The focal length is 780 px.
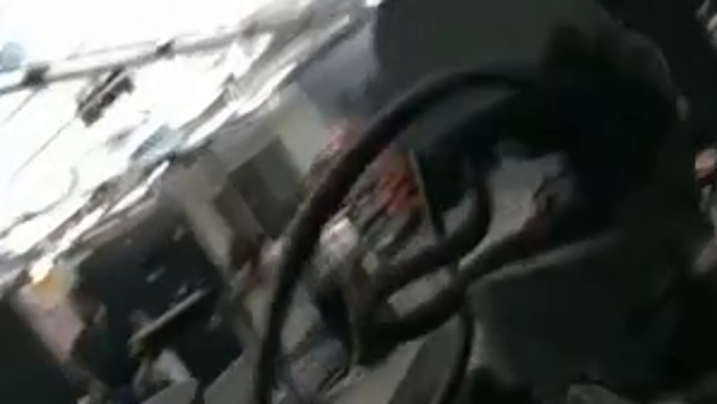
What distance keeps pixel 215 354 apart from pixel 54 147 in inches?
62.89

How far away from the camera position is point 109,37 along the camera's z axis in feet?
14.507

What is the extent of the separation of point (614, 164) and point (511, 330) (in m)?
0.075

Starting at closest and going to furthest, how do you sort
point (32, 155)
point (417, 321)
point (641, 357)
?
point (641, 357) → point (417, 321) → point (32, 155)

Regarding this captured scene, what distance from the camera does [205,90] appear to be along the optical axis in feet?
16.356

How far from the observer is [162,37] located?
470.7 cm

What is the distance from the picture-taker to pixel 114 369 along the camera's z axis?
4.225 m

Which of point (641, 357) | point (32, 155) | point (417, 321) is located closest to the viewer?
point (641, 357)

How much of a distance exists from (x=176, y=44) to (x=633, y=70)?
15.677 ft

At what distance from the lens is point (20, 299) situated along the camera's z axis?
14.517 feet

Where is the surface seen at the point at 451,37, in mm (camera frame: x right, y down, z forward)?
(26, -46, 227)

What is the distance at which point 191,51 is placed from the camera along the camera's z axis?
4890 mm

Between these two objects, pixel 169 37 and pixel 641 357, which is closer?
pixel 641 357

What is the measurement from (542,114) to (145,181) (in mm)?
4794

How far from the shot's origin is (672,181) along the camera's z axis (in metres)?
0.261

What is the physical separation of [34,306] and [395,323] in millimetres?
4650

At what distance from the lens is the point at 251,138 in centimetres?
504.1

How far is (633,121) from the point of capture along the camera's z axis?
0.259 metres

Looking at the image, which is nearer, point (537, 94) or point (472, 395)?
point (537, 94)

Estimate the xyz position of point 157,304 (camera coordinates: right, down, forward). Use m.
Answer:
(-1.155, 0.587, 4.383)

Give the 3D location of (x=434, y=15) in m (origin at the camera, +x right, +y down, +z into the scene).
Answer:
(0.021, -0.053, 0.232)

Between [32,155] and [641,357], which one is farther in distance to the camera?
[32,155]

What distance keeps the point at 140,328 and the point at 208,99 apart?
1.527 metres
